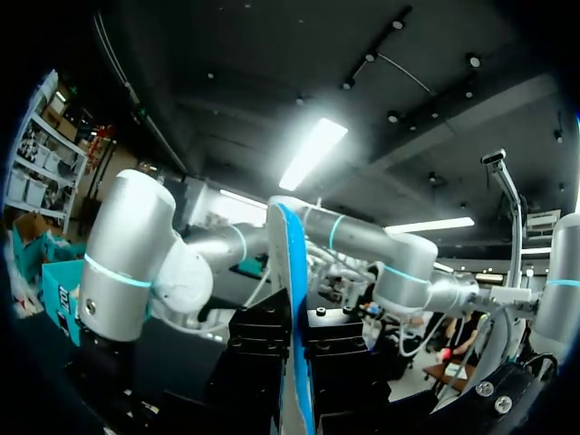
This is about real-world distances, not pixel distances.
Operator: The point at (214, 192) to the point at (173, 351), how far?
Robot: That's roughly 14.4 feet.
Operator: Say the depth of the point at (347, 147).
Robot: The camera is 8.1 feet from the point at (347, 147).
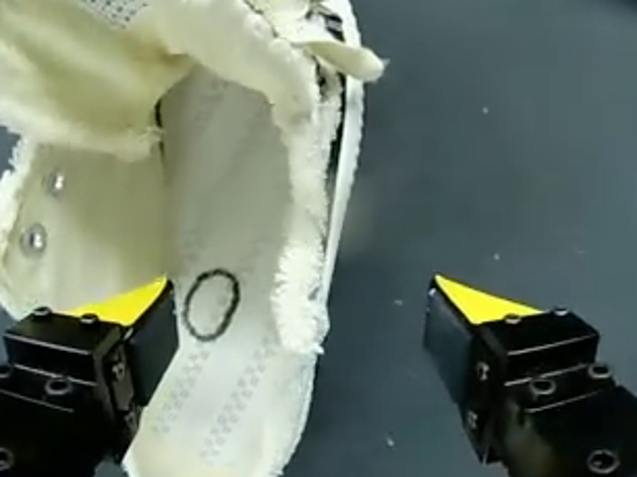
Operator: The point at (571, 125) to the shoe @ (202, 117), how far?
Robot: That's roughly 0.6 feet.
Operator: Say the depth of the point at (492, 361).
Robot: The camera is 0.3 feet from the point at (492, 361).
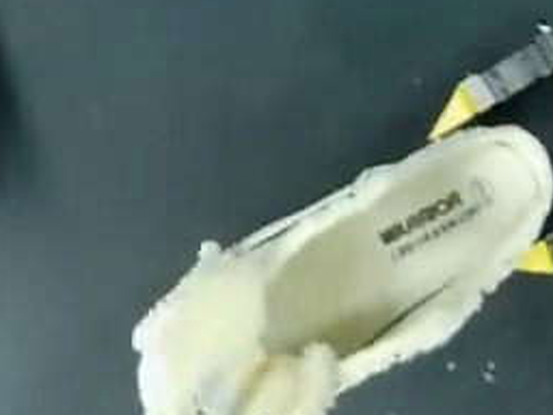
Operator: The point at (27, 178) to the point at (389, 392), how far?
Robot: That's roughly 1.0 feet.
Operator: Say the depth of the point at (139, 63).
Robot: The camera is 1.0 feet from the point at (139, 63).
